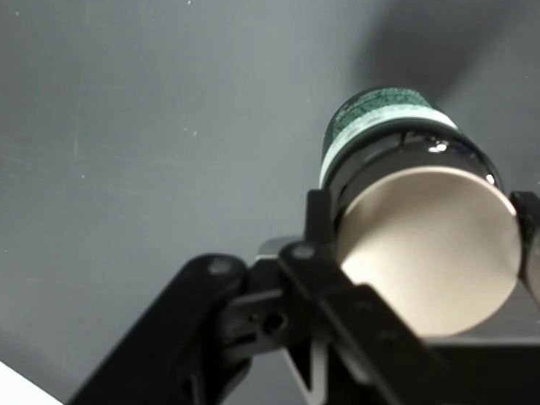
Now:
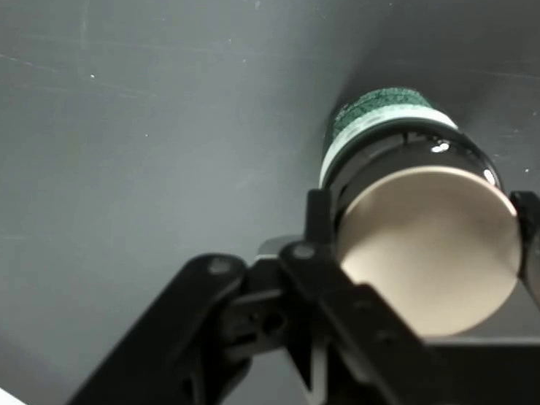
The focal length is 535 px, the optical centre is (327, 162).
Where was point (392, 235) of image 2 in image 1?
moved
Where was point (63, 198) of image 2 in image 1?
[65, 255]
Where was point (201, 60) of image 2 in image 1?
[157, 168]
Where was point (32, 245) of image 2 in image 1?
[45, 285]
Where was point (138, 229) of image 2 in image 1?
[118, 278]
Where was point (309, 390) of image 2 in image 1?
on the gripper
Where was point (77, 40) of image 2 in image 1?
[71, 152]
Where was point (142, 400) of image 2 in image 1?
on the gripper
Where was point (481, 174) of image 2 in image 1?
moved
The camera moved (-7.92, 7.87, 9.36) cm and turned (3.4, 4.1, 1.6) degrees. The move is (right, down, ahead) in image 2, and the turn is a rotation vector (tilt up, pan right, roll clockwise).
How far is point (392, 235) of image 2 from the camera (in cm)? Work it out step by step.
Same point in image 1: it moved, so can't triangulate
Depth ≈ 15.3 cm
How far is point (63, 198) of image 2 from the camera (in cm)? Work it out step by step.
Same point in image 1: (65, 255)
Lens distortion: small
With the camera's turn undone = (65, 255) rotated by (-3.4, -4.1, -1.6) degrees = (15, 301)
Shift in y = 301 − 198 = 103 px
Pixels from centre = 301 − 162 = 139 px
Depth = (focal length × move down − pixels from centre × move ahead) / shift = (535 × 7.87 − 139 × 9.36) / 103 = (4210.45 − 1301.04) / 103 = 2909.41 / 103 = 28.2 cm
